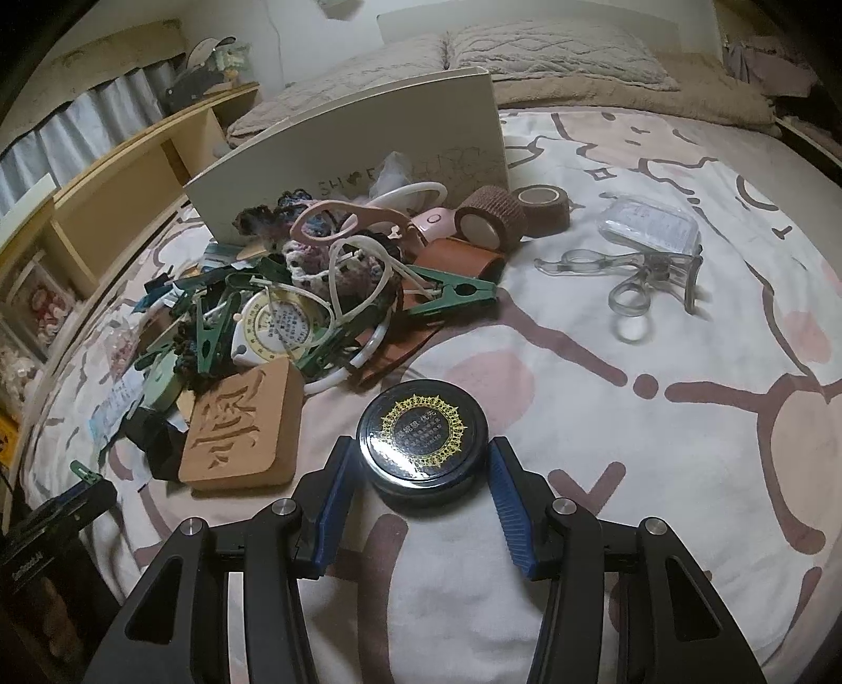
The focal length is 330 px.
Q: Poking the carved wooden block at (243, 426) so it moves toward the image's vertical centre line: right or left side?
A: left
Q: In image coordinates where y increases downward, which object has the smaller y value: the green clip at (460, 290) or the carved wooden block at (243, 426)?
A: the green clip
Q: Reading the scene right to left like a line of text, which comes first, the green clip or the carved wooden block at (243, 426)?
A: the green clip
Q: Treating the picture as a map oriented with north at the top, which is further south: the carved wooden block at (243, 426) or the green clip?
A: the carved wooden block
